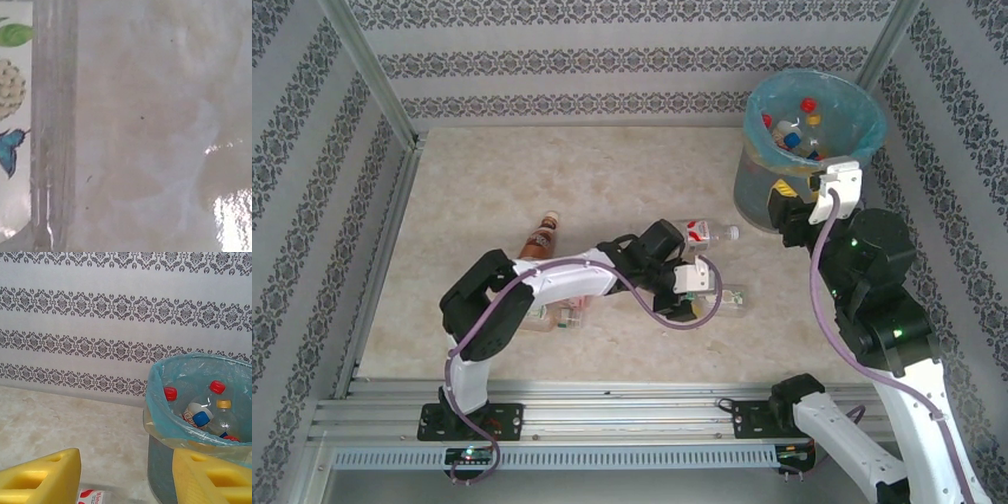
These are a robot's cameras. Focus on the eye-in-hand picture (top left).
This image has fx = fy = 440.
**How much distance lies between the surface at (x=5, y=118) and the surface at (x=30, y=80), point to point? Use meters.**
0.014 m

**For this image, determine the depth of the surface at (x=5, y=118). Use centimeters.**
11.9 cm

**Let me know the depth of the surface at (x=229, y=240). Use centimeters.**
17.3 cm

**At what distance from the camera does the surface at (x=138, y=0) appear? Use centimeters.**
21.3 cm

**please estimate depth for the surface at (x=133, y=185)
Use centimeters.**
17.7 cm

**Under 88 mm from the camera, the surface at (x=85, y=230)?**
nope

